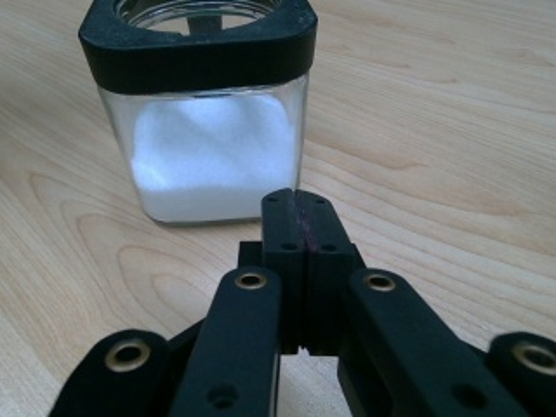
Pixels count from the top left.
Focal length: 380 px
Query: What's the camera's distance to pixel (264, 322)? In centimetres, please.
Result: 6.2 cm
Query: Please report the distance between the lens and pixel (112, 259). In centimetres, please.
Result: 15.2 cm
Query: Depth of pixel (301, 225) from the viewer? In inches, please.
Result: 3.6 in
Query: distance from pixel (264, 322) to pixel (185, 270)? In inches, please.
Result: 3.7 in
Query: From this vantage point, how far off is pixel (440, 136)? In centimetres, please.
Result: 21.3 cm
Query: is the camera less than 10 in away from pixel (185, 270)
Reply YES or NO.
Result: YES
